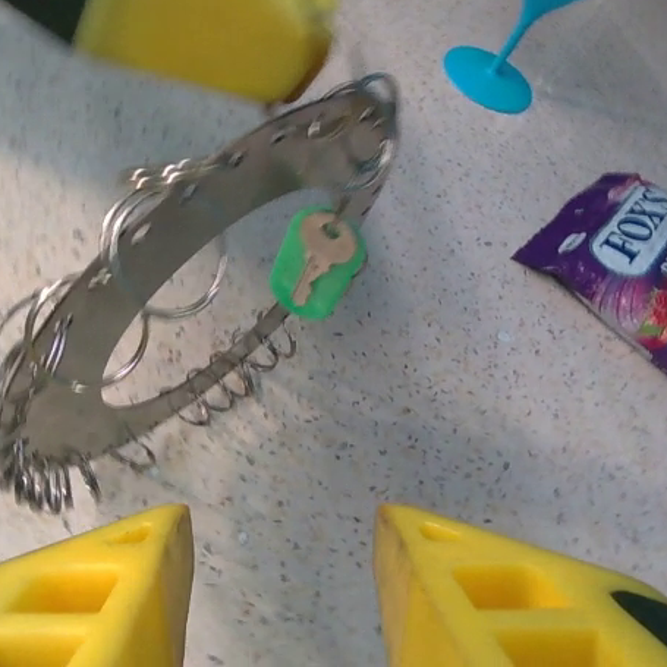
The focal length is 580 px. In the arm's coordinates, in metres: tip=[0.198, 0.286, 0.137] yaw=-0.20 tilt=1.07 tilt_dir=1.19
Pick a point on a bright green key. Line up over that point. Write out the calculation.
Bright green key: at (317, 263)
Where the gripper would land: (172, 619)
Offset right in the image: about 0.017 m
Offset up in the image: about 0.076 m
Image right, in the arm's axes = (cos(yaw), sin(yaw)) = (cos(-0.20), sin(-0.20)) = (0.980, -0.199)
Image up, in the arm's axes = (-sin(yaw), cos(yaw)) = (0.199, 0.980)
Move = offset right * image right + offset up * image up = 0.017 * (0.980, -0.199) + 0.076 * (0.199, 0.980) = (0.032, 0.071) m
New position = tip + move = (0.198, 0.286) + (0.032, 0.071) = (0.230, 0.357) m
Distance to move = sqrt(0.032^2 + 0.071^2) = 0.078 m
Already lined up (within 0.02 m)? 0.078 >= 0.02, so no
